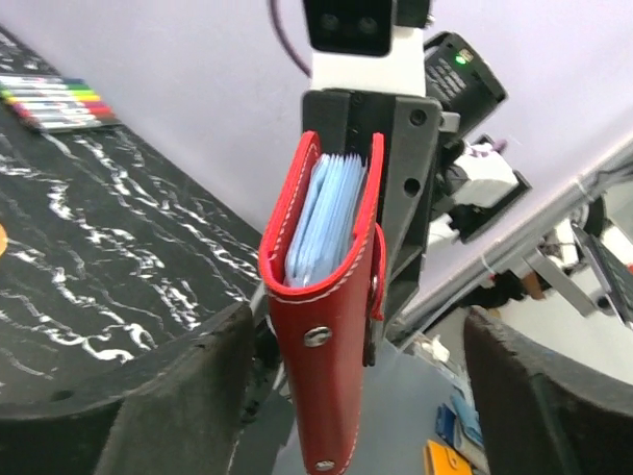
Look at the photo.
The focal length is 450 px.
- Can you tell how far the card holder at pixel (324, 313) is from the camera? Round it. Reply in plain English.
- It's about 0.10 m away.
